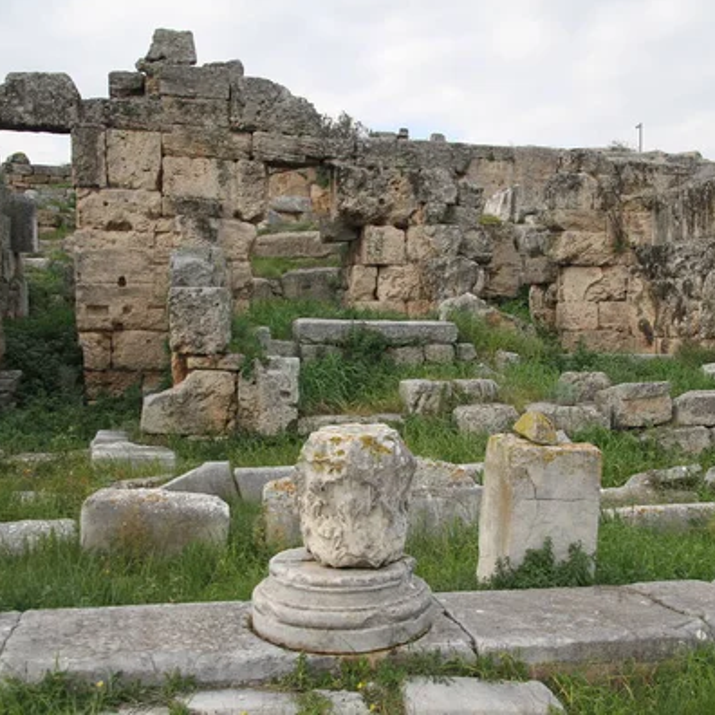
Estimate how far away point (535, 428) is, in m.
5.35
